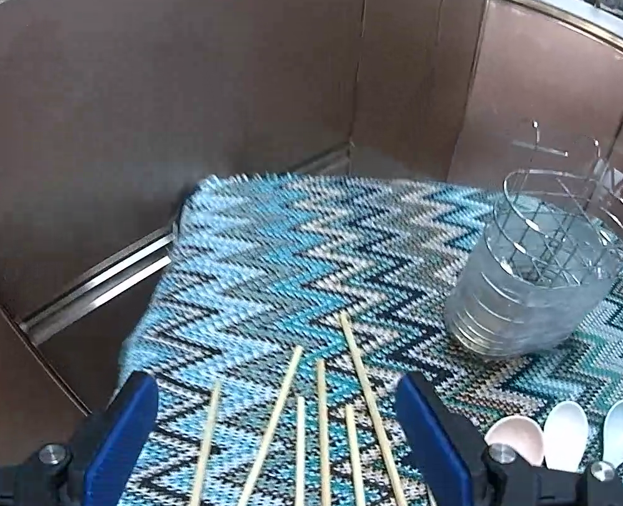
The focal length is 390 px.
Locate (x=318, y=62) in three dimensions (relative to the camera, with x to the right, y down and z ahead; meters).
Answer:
(0.014, -0.262, 0.481)

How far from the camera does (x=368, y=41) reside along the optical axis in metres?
0.533

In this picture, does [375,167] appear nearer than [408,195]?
No

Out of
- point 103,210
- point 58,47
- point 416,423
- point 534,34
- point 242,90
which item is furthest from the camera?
point 534,34

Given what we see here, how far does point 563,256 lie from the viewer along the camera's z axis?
26.1cm

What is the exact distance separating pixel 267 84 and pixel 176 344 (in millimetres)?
321

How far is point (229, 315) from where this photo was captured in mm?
299

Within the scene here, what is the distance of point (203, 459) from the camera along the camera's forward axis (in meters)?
0.211

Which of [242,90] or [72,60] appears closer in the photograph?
[72,60]

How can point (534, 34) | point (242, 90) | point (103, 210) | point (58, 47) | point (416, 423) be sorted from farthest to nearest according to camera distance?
point (534, 34)
point (242, 90)
point (103, 210)
point (58, 47)
point (416, 423)

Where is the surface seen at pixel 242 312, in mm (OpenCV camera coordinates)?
(-56, 48, 303)

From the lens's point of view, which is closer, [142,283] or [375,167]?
[142,283]

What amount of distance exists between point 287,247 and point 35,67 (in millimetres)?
279

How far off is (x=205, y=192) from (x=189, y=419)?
26.2cm

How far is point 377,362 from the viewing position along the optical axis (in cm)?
27.7

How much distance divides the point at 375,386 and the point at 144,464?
168mm

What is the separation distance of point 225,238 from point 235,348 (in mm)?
125

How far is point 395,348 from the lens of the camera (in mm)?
287

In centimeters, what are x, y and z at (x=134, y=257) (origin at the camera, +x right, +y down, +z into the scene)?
(-20.1, 0.4, 40.3)

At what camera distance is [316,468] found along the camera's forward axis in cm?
21.5

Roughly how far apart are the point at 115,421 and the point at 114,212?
1.065 feet

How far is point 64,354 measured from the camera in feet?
1.218

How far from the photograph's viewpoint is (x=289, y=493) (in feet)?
0.659
